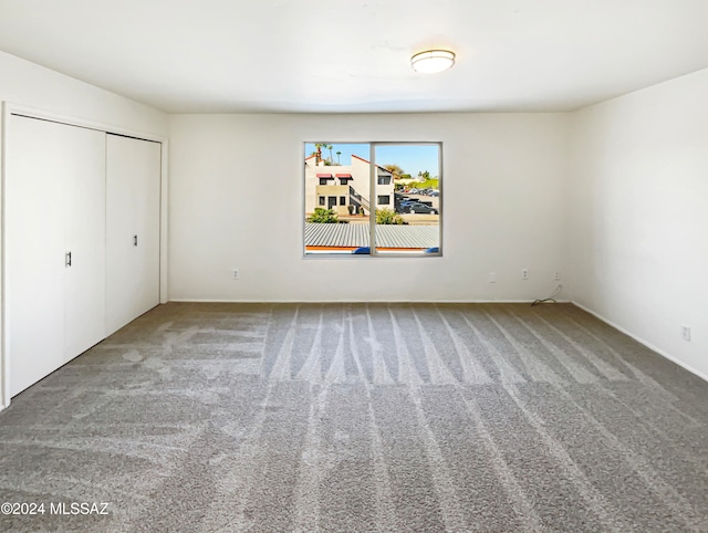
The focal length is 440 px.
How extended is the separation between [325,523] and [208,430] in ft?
3.51

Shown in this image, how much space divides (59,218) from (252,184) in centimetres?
249

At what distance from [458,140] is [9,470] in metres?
5.35

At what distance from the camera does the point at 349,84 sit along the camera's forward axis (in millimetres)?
4047

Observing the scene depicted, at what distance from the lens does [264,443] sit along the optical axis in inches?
97.7

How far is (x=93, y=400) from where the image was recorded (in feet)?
9.91

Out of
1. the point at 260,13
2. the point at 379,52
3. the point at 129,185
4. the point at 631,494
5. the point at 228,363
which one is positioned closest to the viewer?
the point at 631,494

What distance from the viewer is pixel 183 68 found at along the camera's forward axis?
3.54m

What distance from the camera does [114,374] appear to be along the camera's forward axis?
3.49 meters

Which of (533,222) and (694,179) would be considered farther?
(533,222)

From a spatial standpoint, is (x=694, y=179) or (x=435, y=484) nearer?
(x=435, y=484)

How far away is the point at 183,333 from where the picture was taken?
4.52 meters

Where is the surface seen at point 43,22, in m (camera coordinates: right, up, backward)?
(-1.79, 1.40, -2.55)

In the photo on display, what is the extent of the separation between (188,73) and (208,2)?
1.54 m

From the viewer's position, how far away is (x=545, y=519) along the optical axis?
188 centimetres

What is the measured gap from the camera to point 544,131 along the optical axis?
567cm

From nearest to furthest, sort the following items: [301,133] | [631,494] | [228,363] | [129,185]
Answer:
[631,494] < [228,363] < [129,185] < [301,133]

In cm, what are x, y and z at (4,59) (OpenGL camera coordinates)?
(-236, 140, -299)

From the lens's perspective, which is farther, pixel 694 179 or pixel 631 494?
pixel 694 179

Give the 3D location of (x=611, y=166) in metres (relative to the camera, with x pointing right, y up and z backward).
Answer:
(2.77, 1.08, -4.77)

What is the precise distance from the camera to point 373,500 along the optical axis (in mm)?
2014

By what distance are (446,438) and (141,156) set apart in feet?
14.5

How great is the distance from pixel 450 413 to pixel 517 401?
1.66 ft
